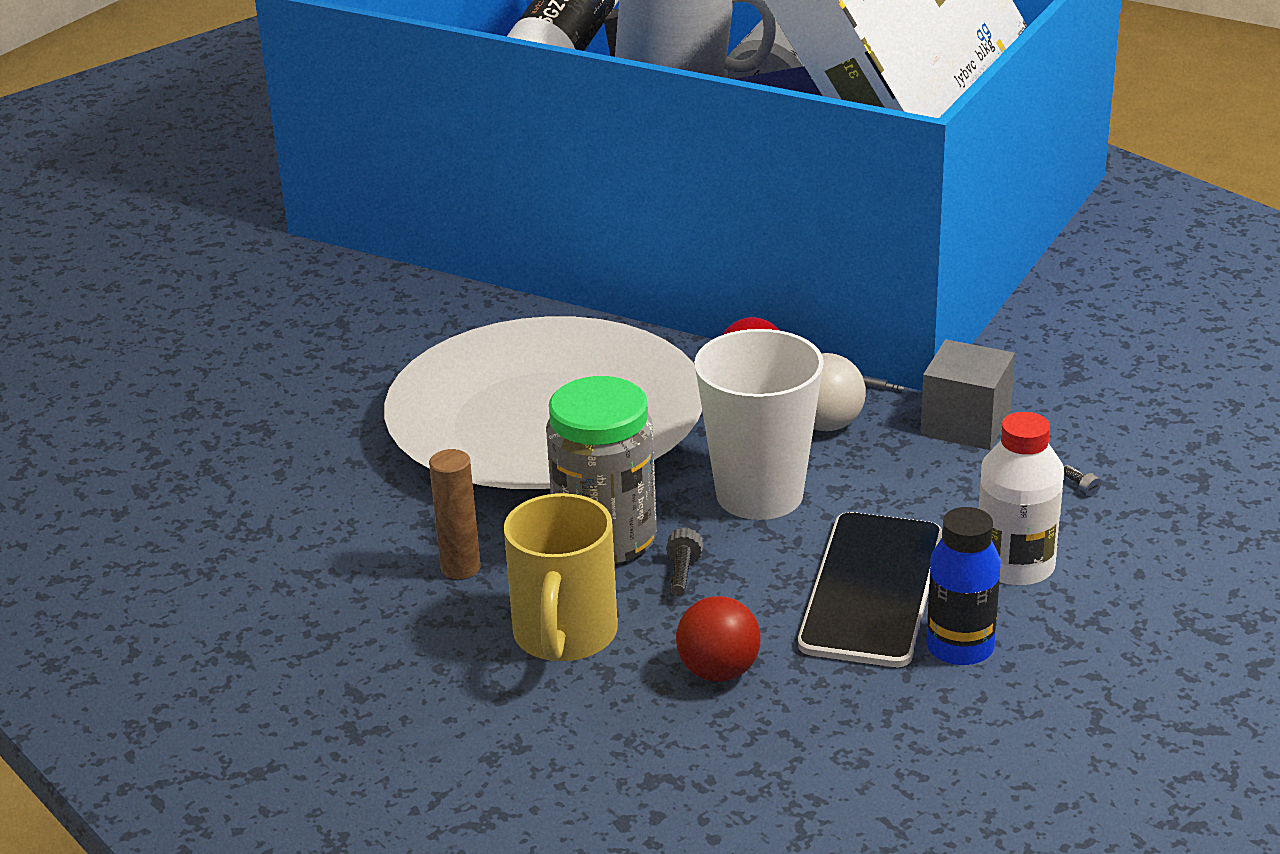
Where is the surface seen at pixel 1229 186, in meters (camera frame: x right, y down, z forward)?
(0.893, -0.364, 3.172)

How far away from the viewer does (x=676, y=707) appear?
1281 mm

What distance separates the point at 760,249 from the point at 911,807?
1.708 ft

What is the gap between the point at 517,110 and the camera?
5.337 feet

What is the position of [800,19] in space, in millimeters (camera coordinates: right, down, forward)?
(118, -299, 1535)

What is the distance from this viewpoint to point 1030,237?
1.697 m

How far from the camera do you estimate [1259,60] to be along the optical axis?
11.663 ft

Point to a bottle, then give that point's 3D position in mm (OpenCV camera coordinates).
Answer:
(963,589), at (197, 99, 1273)

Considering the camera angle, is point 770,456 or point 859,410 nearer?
point 770,456

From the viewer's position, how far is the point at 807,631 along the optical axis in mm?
1325

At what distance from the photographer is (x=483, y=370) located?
1602 mm

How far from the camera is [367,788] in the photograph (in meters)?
1.231

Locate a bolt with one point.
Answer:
[682, 556]

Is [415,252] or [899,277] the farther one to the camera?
[415,252]

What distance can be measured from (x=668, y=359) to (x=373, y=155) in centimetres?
32.9

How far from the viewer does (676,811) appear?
120.5cm

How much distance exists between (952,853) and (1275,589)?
330mm

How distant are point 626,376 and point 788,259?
5.94 inches

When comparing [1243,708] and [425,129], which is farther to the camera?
[425,129]
